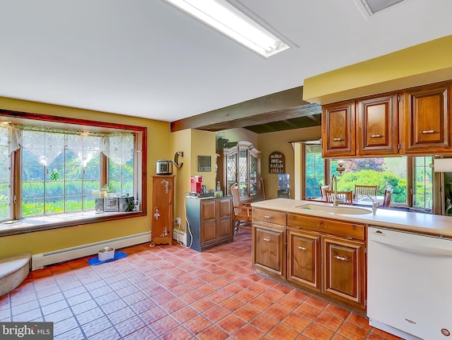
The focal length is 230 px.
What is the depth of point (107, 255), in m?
3.40
